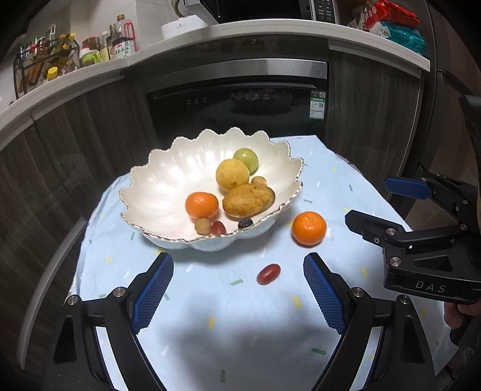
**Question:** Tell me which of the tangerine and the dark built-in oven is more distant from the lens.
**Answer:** The dark built-in oven

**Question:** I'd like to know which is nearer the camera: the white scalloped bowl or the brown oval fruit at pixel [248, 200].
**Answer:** The brown oval fruit

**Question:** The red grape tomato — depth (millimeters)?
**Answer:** 193 millimeters

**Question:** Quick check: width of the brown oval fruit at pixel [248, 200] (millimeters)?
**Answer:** 47 millimeters

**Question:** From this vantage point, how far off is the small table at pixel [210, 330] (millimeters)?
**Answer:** 159 millimeters

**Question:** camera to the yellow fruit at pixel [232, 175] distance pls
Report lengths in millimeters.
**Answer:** 272 millimeters

